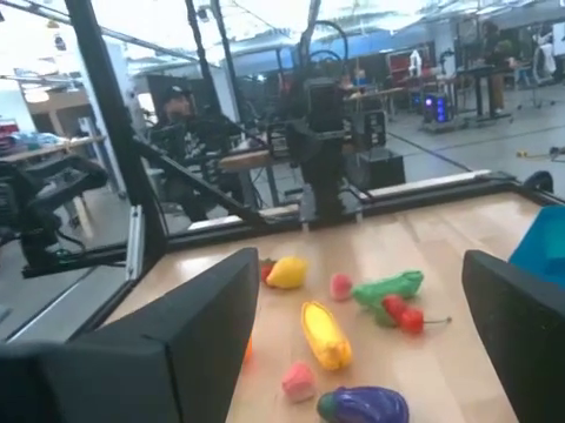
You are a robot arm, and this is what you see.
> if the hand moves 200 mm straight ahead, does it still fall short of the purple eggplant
No.
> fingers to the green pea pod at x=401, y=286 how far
364 mm.
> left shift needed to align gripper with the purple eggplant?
No.
